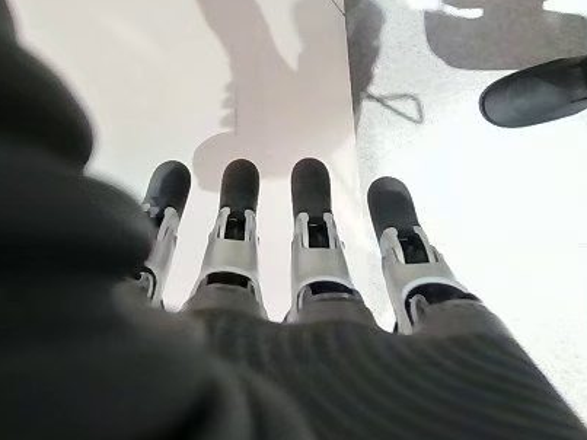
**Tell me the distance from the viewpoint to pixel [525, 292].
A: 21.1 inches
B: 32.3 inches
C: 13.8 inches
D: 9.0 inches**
A

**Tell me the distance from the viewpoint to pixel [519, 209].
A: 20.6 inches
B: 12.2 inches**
A

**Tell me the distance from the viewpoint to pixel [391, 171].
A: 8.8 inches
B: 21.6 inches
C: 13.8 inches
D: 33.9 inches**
B

